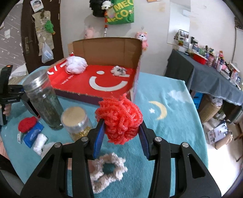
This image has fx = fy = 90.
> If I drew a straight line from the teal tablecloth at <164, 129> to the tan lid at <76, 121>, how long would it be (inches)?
6.9 in
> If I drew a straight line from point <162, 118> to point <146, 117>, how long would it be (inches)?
1.6 in
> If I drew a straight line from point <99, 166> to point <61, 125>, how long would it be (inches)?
5.0 in
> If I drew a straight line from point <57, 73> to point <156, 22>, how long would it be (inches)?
47.2 in
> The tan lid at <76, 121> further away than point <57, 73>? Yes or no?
no
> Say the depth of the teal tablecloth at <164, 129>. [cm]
18.3 cm
